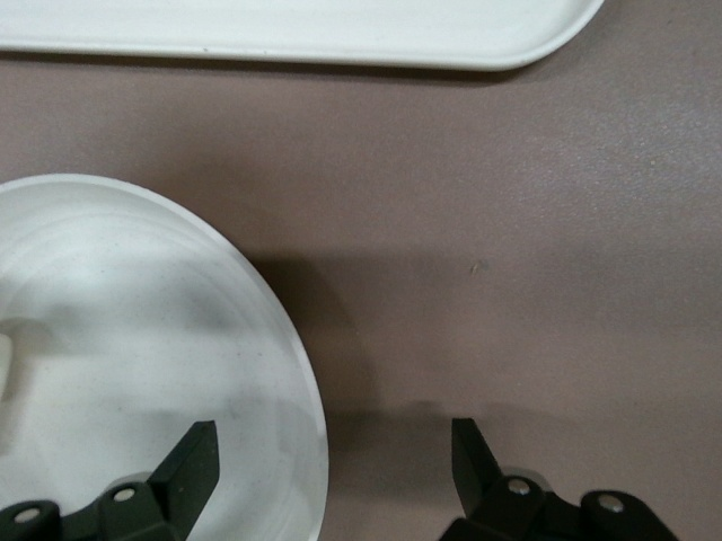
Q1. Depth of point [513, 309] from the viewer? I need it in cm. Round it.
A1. 16 cm

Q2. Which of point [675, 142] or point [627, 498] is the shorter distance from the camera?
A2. point [627, 498]

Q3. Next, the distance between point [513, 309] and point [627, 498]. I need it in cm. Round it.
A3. 7 cm

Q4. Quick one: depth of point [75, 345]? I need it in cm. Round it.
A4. 19 cm

